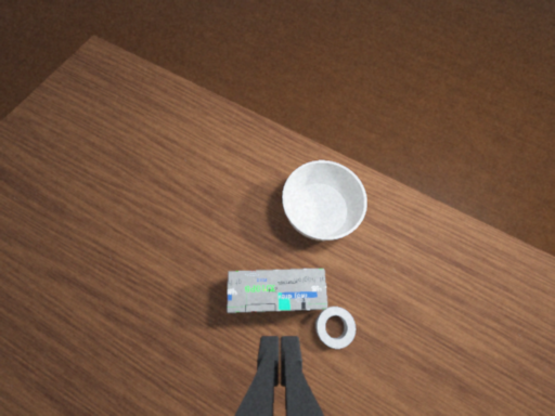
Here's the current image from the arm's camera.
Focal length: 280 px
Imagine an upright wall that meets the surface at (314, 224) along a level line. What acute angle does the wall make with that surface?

90°.

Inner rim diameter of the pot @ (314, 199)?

12 centimetres.

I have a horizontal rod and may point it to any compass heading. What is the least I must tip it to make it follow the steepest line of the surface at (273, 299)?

0°.

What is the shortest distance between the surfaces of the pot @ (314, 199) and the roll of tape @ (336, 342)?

9 centimetres.

